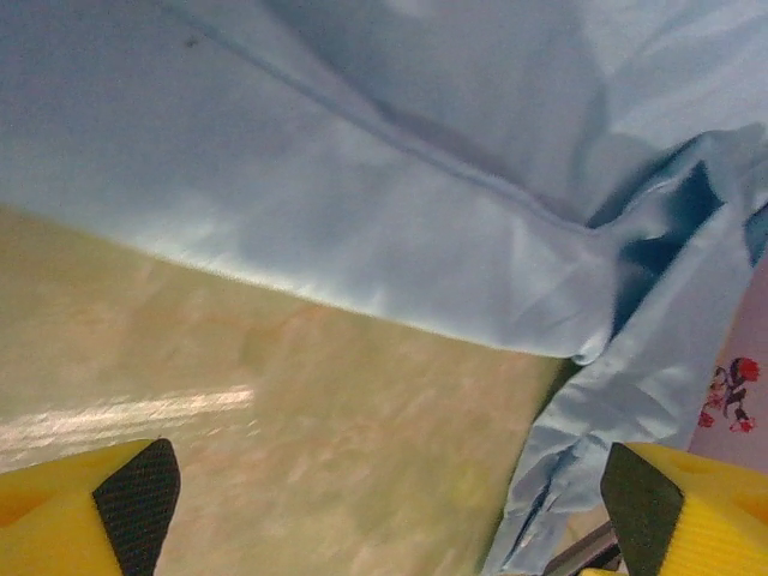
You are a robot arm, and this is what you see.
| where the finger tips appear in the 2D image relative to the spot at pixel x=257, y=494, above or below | above |
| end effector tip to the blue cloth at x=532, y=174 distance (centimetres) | 18 |
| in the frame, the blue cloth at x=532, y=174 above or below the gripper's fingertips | above |
